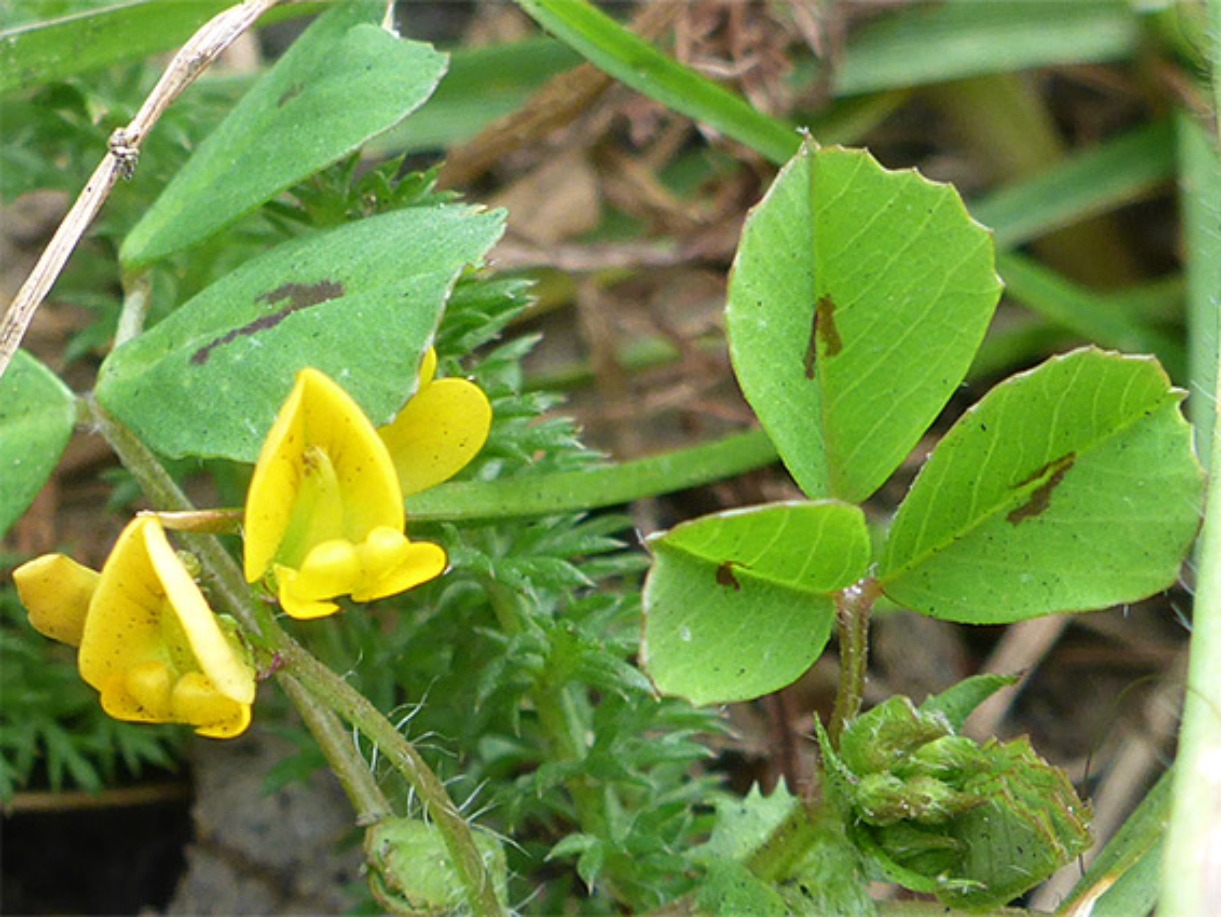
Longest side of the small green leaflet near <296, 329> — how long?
~0.5 in.
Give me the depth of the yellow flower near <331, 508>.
~2.4 in.
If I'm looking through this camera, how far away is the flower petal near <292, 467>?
~2.3 in.
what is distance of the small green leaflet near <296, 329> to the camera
~2.6 in.
